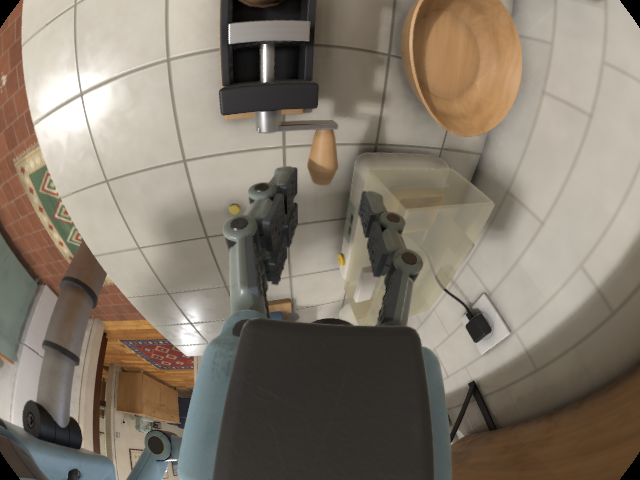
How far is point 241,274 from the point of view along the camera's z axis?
74 millimetres

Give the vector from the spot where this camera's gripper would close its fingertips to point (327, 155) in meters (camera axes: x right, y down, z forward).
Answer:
(-0.001, -0.033, -0.002)

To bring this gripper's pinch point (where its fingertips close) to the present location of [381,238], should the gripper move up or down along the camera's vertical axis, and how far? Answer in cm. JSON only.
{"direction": "down", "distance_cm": 2.0}

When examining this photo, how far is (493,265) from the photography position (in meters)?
0.289

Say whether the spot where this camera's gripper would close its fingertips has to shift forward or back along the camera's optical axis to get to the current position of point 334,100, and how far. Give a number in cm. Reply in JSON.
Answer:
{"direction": "forward", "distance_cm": 4.6}

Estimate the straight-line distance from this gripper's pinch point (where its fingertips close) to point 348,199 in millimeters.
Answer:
138

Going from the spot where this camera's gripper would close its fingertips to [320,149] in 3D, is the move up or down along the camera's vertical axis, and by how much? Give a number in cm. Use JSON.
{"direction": "up", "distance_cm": 3.7}

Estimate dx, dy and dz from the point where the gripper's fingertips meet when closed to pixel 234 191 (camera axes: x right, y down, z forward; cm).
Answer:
(-9.6, -3.0, 8.5)

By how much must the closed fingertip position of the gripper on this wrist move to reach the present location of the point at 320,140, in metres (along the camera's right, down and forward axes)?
(-0.005, -0.042, -0.007)

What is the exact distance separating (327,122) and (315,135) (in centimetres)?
1.2

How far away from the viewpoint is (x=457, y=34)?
14.5 centimetres

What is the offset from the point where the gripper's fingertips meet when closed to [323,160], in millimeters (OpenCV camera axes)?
(-3, -30, 0)

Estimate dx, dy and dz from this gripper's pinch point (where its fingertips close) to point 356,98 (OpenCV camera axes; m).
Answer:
(0.030, -0.116, 0.049)

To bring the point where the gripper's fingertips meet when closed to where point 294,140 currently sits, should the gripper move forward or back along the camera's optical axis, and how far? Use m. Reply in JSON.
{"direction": "forward", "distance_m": 0.065}

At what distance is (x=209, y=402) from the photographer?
40 millimetres

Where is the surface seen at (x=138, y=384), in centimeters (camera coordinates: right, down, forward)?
(-280.3, 223.1, 228.7)

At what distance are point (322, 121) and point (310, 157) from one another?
26 millimetres

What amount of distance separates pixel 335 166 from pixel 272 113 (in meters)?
0.055

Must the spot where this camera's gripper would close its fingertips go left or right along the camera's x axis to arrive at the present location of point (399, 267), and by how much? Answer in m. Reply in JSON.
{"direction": "right", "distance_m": 0.029}

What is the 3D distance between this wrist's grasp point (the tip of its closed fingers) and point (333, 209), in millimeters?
138
